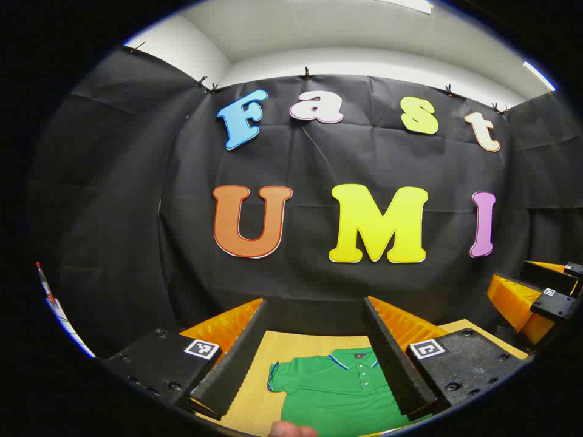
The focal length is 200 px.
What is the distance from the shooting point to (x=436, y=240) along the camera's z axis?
54.1 cm

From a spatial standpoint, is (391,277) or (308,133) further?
(308,133)

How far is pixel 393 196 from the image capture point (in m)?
0.578

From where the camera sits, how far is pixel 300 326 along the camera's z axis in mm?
601

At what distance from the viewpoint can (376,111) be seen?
655 millimetres

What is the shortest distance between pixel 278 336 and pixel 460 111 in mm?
1462

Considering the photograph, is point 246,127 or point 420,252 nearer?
point 420,252

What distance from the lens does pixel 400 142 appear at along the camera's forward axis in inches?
24.04

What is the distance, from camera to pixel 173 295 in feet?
2.097

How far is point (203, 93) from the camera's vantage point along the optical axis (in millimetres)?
801

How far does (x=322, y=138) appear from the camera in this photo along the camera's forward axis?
66.7 cm

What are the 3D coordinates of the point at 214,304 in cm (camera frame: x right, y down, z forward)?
(-31.8, 37.9, 65.3)

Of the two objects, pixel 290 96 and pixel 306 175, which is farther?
pixel 290 96

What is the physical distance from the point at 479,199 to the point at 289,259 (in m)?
0.790

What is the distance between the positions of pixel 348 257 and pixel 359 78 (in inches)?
38.28

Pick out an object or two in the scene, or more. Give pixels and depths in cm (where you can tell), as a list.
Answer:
- pale ceiling (322, 24)
- light wooden tabletop (249, 395)
- black cloth wall (334, 164): 64.0 cm

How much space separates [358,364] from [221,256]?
1.987ft

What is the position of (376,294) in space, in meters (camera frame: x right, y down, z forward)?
(0.278, 0.292, 0.562)
